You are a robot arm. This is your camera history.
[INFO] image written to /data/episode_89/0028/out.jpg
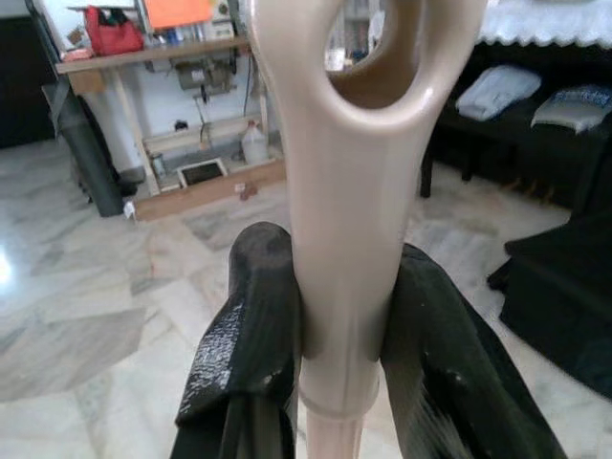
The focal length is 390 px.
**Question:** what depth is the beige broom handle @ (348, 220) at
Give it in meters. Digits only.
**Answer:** 0.064

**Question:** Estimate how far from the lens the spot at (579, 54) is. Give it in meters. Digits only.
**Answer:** 1.019

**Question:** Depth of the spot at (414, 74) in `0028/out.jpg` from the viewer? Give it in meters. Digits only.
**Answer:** 0.065

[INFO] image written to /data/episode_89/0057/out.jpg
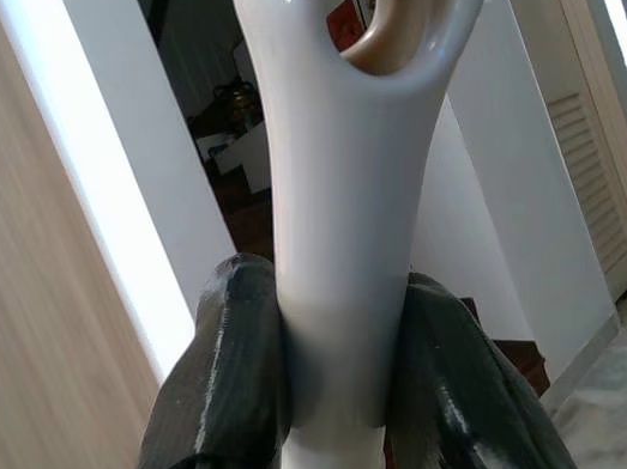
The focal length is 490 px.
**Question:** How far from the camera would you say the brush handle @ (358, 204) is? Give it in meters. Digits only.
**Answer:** 0.063

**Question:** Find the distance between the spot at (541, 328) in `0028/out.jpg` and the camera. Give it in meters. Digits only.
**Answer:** 0.898

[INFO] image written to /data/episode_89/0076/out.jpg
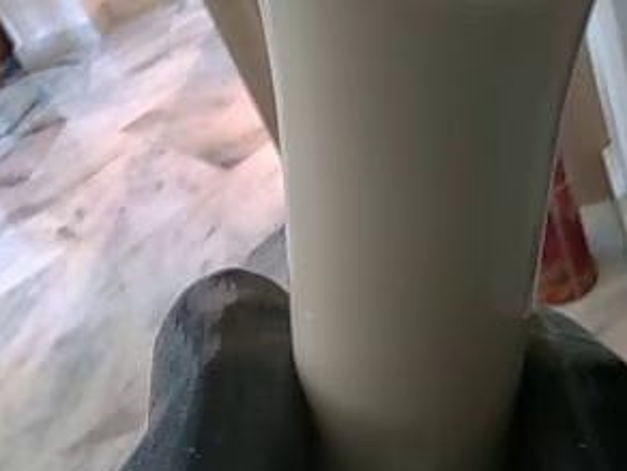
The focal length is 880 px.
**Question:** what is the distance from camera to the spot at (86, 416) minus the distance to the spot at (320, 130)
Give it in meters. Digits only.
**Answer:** 1.230

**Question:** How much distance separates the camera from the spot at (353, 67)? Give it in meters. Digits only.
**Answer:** 0.062

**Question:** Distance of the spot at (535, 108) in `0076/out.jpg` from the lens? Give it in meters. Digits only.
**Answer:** 0.064

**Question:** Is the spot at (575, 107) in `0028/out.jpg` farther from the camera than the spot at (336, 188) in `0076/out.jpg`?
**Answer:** Yes

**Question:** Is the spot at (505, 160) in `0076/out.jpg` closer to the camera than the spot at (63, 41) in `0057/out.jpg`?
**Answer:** Yes

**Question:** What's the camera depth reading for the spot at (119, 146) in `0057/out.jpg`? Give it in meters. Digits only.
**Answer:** 0.894

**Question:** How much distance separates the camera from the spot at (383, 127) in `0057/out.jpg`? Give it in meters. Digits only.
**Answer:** 0.059

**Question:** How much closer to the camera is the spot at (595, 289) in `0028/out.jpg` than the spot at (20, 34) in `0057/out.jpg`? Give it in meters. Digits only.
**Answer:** 0.274

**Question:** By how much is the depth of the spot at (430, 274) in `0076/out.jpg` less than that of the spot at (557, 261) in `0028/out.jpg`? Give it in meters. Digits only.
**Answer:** 0.803

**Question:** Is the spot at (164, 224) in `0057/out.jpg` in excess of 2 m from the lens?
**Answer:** No

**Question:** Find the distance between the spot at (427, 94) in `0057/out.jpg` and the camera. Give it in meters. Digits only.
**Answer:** 0.067

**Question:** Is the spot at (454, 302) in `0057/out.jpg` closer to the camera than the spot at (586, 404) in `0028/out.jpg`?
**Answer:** Yes

